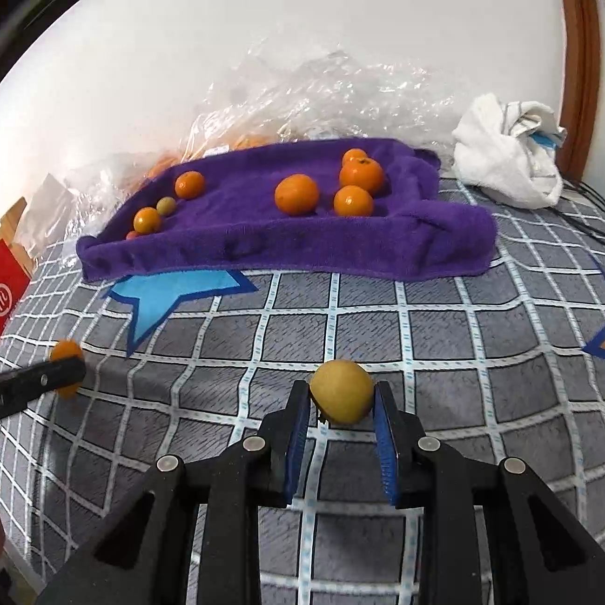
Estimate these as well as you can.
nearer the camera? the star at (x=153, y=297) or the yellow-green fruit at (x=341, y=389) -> the yellow-green fruit
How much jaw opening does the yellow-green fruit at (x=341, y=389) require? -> around 25 millimeters
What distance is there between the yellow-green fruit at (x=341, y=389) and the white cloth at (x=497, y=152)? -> around 270 millimeters
